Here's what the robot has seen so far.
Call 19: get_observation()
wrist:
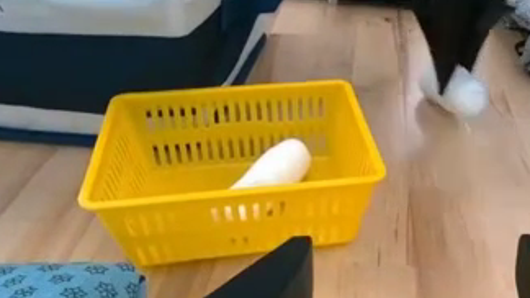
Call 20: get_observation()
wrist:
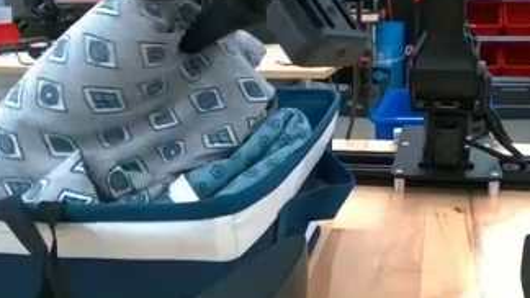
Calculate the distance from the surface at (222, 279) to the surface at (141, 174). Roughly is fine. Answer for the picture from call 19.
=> 4in
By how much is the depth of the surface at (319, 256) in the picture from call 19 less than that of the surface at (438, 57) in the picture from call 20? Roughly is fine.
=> 9in
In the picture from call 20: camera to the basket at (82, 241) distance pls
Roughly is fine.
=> 12in
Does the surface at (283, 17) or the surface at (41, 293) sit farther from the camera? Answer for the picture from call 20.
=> The surface at (41, 293)
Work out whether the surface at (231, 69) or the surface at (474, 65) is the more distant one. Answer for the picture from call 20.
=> The surface at (474, 65)
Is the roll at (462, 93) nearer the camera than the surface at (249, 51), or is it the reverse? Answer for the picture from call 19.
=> The roll at (462, 93)
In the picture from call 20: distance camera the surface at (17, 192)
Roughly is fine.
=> 14in
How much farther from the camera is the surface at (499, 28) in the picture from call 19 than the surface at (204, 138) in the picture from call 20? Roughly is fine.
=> 9in
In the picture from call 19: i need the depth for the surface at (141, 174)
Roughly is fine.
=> 14in
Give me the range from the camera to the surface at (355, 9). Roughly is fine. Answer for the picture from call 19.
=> 25in
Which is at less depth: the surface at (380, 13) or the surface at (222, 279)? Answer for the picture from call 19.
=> The surface at (222, 279)
